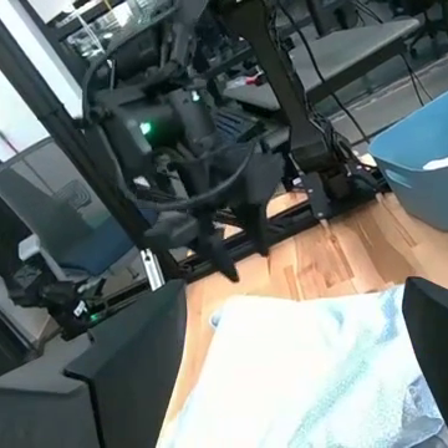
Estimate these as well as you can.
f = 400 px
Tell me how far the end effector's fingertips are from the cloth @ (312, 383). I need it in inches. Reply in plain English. The distance separating the cloth @ (312, 383) from the fingertips is 15.3 in.
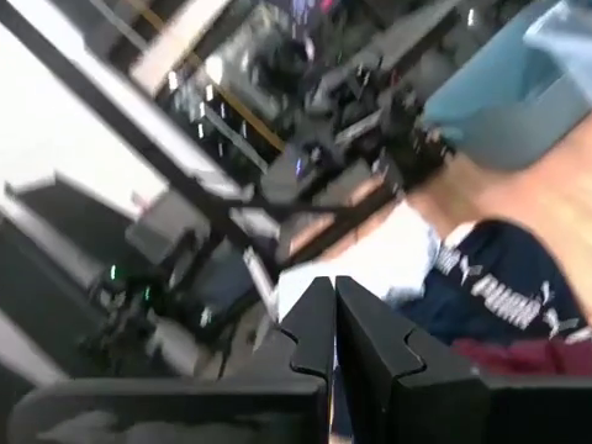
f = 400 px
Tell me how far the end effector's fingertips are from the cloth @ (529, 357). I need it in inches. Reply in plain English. The distance separating the cloth @ (529, 357) from the fingertips is 10.4 in.
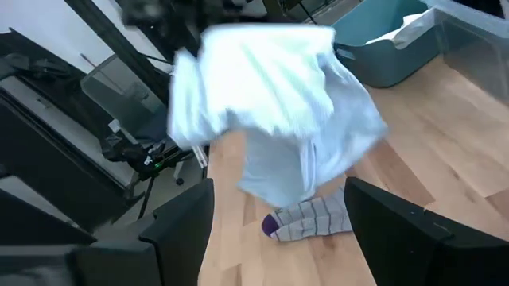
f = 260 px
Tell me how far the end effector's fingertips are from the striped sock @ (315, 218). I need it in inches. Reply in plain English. The distance separating the striped sock @ (315, 218) from the fingertips is 13.0 in.
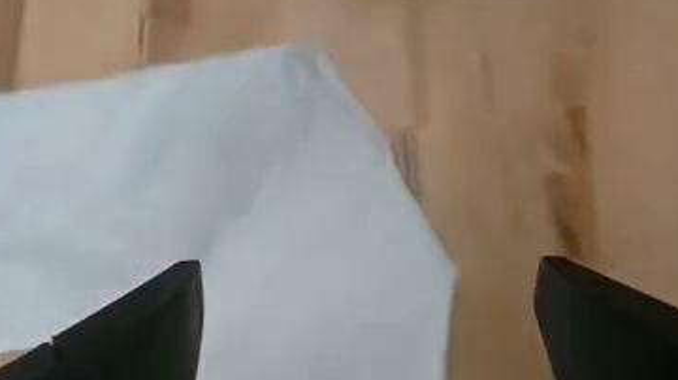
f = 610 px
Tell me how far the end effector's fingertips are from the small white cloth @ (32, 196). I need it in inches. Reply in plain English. The distance separating the small white cloth @ (32, 196) from the fingertips is 5.0 in.
